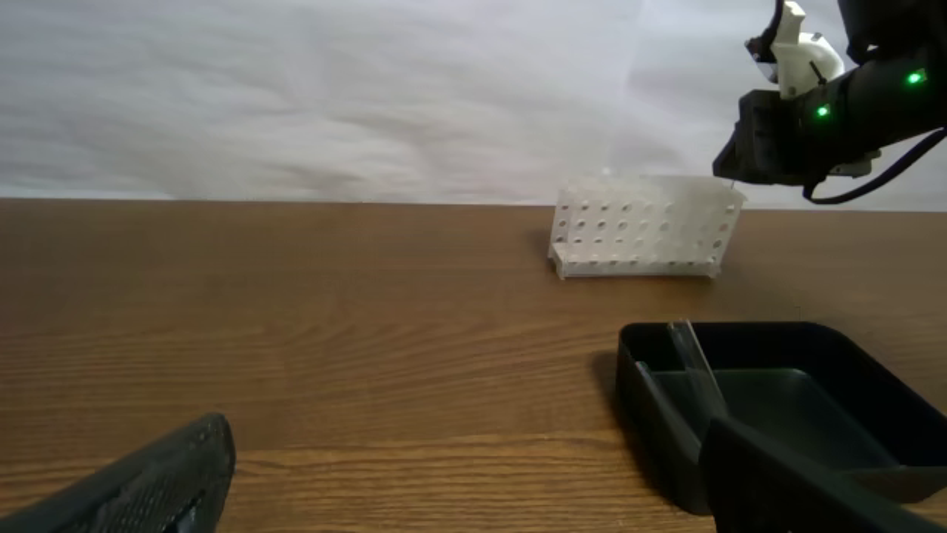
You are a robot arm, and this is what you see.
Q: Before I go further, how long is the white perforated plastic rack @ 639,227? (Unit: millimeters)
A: It's 190 millimeters long.
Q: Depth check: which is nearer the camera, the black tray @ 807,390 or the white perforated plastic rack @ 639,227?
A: I'd say the black tray.
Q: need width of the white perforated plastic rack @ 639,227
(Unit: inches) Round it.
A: About 4 inches across.
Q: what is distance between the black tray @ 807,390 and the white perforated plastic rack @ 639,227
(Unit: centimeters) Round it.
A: Roughly 20 centimeters.
